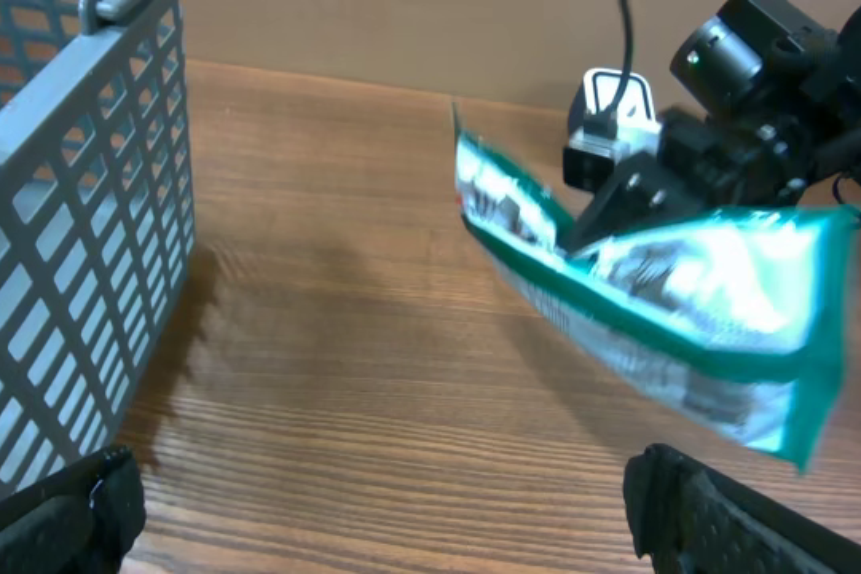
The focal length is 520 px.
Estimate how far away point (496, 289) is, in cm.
51.2
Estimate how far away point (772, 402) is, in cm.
24.5
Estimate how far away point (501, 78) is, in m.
0.707
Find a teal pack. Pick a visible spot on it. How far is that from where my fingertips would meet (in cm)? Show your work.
Where the fingertips would meet: at (387, 471), depth: about 9.5 cm
Teal pack: at (700, 302), depth: about 24.4 cm
Forward = object depth - fingertip depth = 24.4 - 9.5 = 14.9 cm
Right of the fingertips: about 14.7 cm
Down from the fingertips: about -2.7 cm
Distance = sqrt(forward^2 + right^2 + down^2) = sqrt(14.9^2 + 14.7^2 + (-2.7)^2) = 21.1 cm
